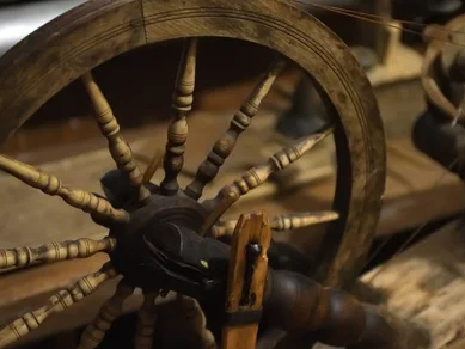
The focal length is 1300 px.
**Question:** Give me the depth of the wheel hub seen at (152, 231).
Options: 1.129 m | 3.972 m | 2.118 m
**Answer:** 1.129 m

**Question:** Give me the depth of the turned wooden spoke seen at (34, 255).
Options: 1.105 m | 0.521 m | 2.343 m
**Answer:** 1.105 m

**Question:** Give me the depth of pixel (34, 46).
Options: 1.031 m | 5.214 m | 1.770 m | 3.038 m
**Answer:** 1.031 m

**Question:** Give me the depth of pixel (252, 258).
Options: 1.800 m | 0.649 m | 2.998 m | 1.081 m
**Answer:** 1.081 m

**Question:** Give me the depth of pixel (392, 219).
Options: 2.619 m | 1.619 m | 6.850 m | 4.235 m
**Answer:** 1.619 m

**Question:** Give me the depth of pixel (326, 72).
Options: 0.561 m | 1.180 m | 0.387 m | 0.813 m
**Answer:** 1.180 m

